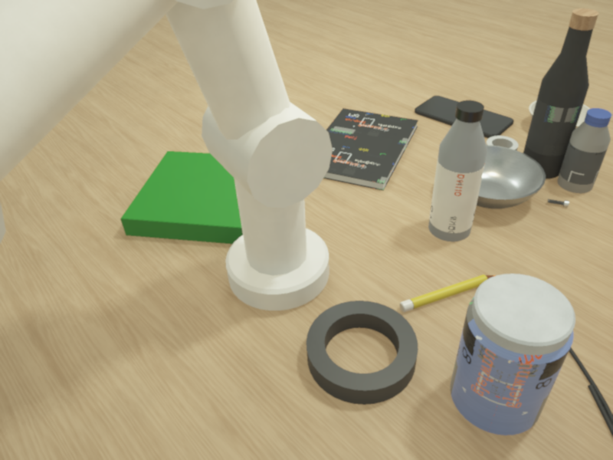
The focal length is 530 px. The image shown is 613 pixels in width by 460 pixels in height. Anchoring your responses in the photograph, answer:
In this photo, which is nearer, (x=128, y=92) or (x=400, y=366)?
(x=400, y=366)

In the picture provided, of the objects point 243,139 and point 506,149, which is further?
point 506,149

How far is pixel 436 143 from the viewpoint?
873mm

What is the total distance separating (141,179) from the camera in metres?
0.829

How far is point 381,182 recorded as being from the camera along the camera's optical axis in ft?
2.536

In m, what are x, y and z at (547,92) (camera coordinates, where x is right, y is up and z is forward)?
(0.326, 0.186, 0.713)

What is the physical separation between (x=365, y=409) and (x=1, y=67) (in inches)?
16.03

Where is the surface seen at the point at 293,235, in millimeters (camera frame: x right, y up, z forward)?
(-15, -6, 575)

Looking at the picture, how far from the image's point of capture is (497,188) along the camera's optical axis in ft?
2.507

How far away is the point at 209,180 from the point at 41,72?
0.449m

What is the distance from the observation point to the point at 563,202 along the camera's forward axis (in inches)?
28.67

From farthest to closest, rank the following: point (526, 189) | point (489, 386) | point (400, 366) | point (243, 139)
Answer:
1. point (526, 189)
2. point (400, 366)
3. point (243, 139)
4. point (489, 386)

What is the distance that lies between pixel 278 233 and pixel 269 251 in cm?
2.8

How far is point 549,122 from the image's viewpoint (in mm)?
730

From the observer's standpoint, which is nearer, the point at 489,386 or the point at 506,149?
the point at 489,386

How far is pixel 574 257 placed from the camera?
25.73 inches

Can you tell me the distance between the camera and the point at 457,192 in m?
0.635

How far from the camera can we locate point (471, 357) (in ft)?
1.454

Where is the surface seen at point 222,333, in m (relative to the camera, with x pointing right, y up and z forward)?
(-0.093, -0.115, 0.585)

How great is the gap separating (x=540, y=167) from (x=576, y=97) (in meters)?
0.101

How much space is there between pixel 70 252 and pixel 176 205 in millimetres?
152

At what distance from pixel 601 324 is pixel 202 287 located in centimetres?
45.4

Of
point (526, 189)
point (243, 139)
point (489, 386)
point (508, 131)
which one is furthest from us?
point (508, 131)
